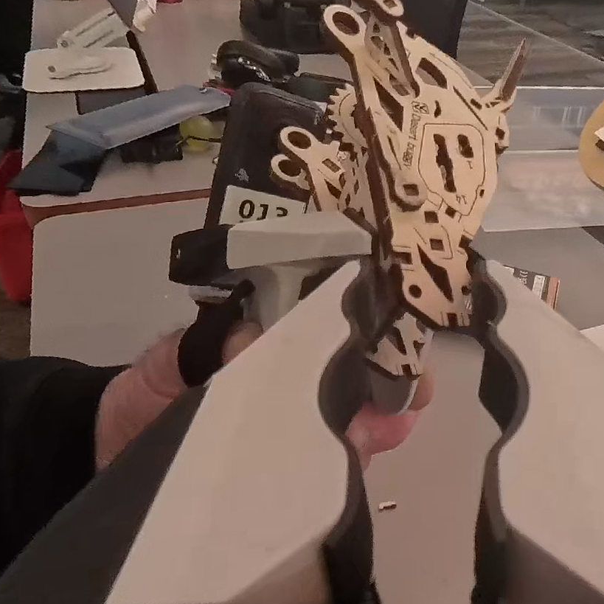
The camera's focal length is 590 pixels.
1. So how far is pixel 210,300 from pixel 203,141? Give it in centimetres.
58.6 cm
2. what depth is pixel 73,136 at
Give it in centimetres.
77.9 cm
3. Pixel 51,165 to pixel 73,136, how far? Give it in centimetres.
4.3 cm
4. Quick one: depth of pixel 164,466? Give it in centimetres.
8.4 cm
